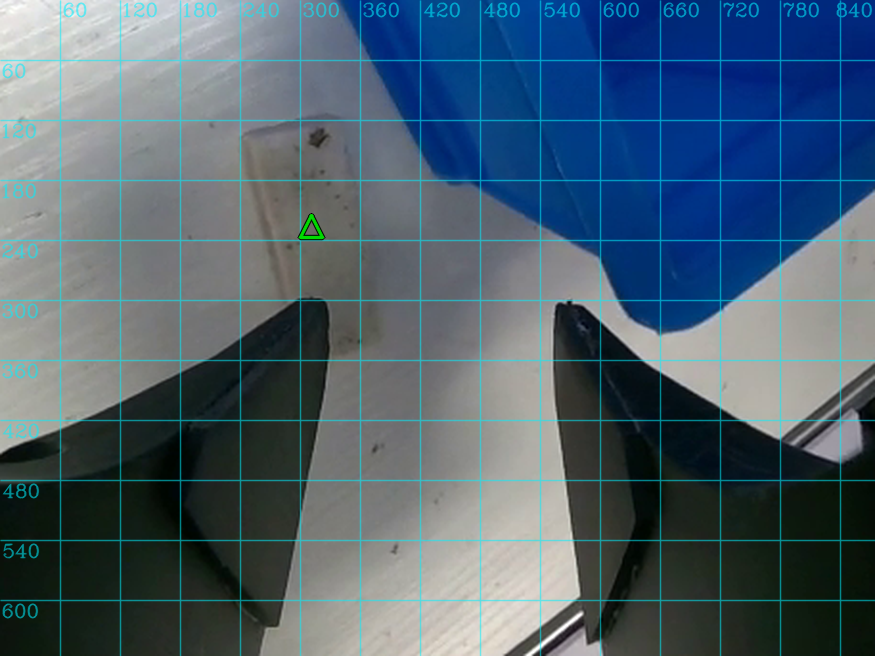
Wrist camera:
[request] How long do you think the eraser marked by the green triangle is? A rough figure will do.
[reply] roughly 55 mm
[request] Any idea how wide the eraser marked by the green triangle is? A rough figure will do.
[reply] roughly 21 mm
